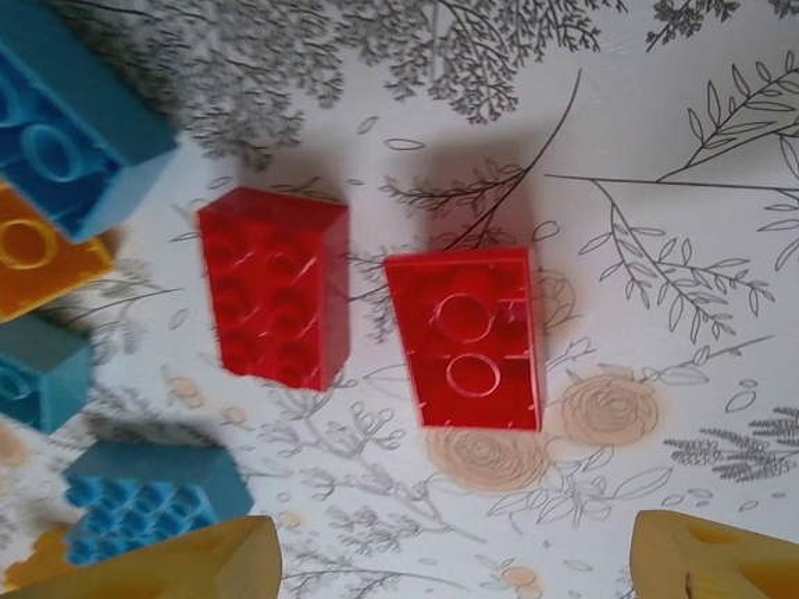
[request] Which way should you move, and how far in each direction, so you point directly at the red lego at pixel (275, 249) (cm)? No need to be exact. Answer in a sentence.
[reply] Shift it 4 centimeters to the left and 4 centimeters up.
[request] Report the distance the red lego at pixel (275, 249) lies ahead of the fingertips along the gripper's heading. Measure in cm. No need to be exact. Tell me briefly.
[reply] About 5 centimeters.
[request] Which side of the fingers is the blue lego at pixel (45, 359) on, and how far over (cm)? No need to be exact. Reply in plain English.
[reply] For the blue lego at pixel (45, 359): 13 centimeters to the left.
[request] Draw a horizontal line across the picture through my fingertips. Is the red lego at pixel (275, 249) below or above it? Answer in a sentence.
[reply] The red lego at pixel (275, 249) appears above the fingertips in the picture.
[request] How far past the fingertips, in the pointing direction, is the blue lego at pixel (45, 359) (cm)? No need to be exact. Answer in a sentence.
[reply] The blue lego at pixel (45, 359) is 8 centimeters ahead.
